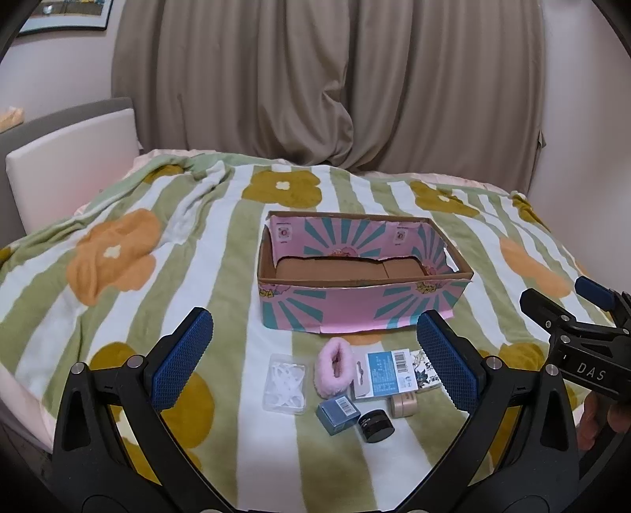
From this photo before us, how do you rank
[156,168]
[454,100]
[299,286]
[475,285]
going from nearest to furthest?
1. [299,286]
2. [475,285]
3. [156,168]
4. [454,100]

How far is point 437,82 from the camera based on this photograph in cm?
83.2

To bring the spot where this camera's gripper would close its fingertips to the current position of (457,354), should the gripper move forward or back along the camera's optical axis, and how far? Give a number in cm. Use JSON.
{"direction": "back", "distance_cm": 6.0}

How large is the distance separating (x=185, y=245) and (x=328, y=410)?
17.41 inches

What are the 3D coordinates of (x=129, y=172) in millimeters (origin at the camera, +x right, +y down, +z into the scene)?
(-610, -224, 599)

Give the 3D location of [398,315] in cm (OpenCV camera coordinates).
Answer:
(12.6, 11.3, 34.2)

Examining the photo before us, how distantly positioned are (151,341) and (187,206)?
370 mm

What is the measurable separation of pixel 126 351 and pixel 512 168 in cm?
168.0

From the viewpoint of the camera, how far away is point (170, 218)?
517 millimetres

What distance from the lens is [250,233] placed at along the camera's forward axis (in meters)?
0.527

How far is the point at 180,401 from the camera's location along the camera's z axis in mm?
221

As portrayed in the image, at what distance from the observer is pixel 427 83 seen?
833mm

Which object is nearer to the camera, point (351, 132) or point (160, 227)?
point (160, 227)

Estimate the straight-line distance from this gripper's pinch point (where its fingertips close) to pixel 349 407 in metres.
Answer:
0.192

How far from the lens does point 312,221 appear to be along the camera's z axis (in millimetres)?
432

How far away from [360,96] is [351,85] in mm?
62

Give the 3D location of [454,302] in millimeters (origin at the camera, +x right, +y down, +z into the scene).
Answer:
(229, 101, 346)

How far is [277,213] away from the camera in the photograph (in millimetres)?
422

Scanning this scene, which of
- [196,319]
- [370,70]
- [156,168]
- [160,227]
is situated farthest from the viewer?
[370,70]

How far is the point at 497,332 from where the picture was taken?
0.347 m

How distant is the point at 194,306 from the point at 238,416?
197 mm

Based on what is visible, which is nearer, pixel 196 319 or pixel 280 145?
pixel 196 319

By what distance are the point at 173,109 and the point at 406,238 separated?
3.700ft

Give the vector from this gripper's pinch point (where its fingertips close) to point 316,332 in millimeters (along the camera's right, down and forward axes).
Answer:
(1, 100, 210)

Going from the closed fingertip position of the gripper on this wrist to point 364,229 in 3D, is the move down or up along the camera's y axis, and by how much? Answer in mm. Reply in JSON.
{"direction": "up", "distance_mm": 55}

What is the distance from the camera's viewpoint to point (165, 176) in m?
0.590

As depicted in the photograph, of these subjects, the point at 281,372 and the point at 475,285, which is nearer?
the point at 281,372
